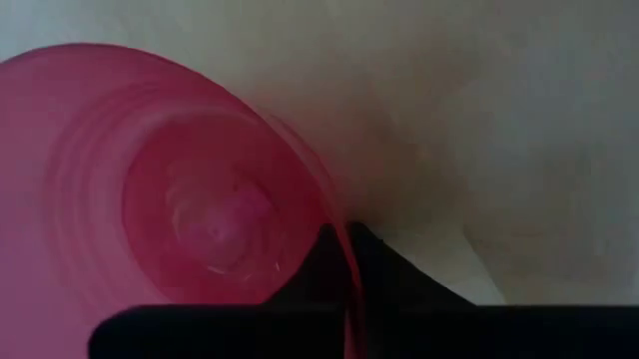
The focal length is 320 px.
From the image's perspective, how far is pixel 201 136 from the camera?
115 millimetres

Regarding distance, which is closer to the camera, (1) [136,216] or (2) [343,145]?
(2) [343,145]

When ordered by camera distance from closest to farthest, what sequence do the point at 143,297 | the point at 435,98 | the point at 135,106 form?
the point at 435,98 < the point at 135,106 < the point at 143,297

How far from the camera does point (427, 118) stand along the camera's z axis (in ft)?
0.30

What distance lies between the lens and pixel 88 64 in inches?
4.58

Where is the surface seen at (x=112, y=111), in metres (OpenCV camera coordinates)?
(-0.078, -0.027, 0.120)

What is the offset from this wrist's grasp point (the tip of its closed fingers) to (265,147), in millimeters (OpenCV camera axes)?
(-29, -31, 1)

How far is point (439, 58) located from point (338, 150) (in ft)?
0.13

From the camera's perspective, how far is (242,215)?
0.12m

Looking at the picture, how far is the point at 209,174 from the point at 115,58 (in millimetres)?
52

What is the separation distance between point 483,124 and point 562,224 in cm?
3.7

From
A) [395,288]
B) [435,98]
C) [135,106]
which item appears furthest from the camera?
[135,106]

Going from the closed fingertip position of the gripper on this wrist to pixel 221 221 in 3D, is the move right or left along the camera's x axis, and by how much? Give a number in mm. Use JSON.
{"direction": "left", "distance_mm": 49}

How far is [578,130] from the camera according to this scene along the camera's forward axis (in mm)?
84

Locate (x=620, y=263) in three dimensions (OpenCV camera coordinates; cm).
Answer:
(8.4, 2.3, 9.0)

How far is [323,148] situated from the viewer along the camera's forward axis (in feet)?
0.34

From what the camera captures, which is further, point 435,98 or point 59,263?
point 59,263

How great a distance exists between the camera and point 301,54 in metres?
0.10

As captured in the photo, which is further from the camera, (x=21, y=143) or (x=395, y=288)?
(x=21, y=143)

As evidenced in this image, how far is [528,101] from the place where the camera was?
0.09 meters

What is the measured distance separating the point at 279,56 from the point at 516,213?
0.278 feet

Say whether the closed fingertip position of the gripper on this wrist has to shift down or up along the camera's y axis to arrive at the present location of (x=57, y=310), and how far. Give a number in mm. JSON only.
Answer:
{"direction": "down", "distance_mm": 38}

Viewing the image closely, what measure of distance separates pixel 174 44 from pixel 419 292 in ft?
0.34

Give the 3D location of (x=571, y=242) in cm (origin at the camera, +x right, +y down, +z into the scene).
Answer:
(7.2, 1.7, 9.2)

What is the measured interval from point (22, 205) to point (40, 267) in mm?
28

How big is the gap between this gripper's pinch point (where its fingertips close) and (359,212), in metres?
0.01

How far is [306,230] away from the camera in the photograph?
0.12m
